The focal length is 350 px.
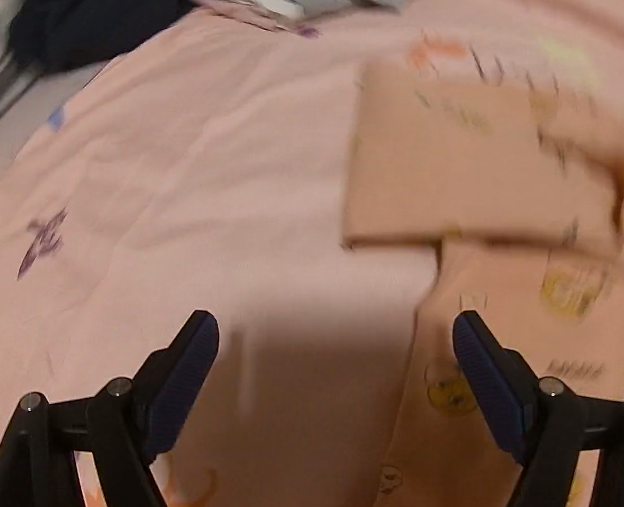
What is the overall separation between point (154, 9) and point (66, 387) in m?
0.372

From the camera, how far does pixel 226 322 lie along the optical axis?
15.6 cm

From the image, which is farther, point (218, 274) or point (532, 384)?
point (218, 274)

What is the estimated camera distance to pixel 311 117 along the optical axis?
0.219 metres

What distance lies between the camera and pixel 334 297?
160 millimetres

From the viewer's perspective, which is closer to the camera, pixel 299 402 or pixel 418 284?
pixel 299 402

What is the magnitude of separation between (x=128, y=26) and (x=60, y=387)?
361mm

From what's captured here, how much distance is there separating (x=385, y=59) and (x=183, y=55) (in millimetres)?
187

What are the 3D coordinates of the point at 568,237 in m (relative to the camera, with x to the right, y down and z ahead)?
(0.135, -0.006, 0.149)

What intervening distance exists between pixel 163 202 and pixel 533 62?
0.347m

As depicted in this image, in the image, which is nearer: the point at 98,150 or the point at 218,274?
the point at 218,274

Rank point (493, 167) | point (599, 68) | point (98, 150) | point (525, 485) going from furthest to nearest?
point (599, 68) > point (98, 150) > point (493, 167) > point (525, 485)

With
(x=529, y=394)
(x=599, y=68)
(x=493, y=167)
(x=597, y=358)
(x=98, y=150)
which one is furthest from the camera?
(x=599, y=68)

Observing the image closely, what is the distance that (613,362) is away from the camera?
123mm

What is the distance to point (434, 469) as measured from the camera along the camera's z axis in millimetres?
113

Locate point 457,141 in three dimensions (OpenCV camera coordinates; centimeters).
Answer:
(8.4, -6.4, 18.2)

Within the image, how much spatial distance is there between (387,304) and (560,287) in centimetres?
9.3

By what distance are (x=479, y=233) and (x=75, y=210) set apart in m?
0.243

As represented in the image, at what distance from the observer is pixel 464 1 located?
0.324m

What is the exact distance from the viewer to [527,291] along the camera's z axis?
148mm

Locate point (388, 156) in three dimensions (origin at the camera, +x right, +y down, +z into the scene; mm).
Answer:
(43, -54, 186)

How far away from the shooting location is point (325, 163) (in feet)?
0.654

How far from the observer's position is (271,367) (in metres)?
0.146
